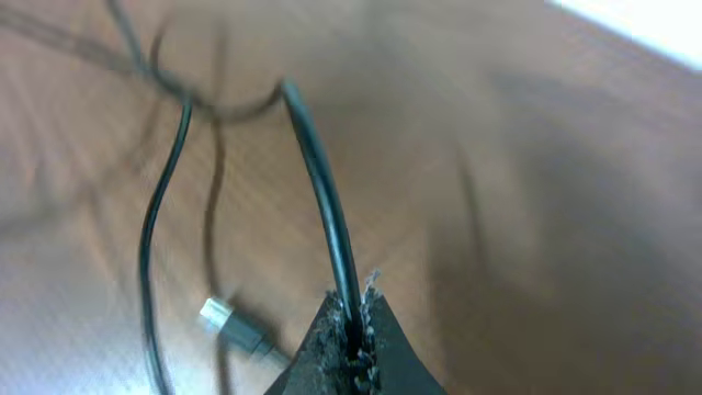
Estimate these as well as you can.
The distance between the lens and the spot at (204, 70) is 25.2 cm.
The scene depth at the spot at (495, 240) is 19.5 cm.
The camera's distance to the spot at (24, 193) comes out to 20.8 cm.
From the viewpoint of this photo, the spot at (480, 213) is 20.2 cm away.
